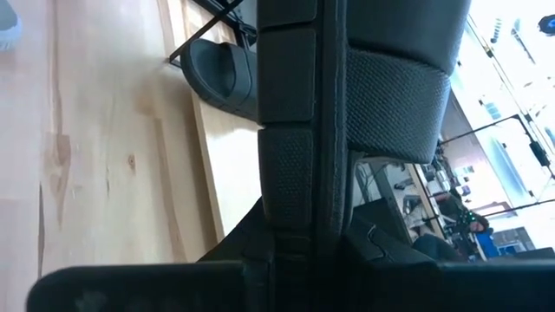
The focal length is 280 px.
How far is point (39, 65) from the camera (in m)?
0.275
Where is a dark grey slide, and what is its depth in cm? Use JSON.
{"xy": [218, 64], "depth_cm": 40.0}
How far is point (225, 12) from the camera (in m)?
0.385
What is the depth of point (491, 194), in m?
2.969
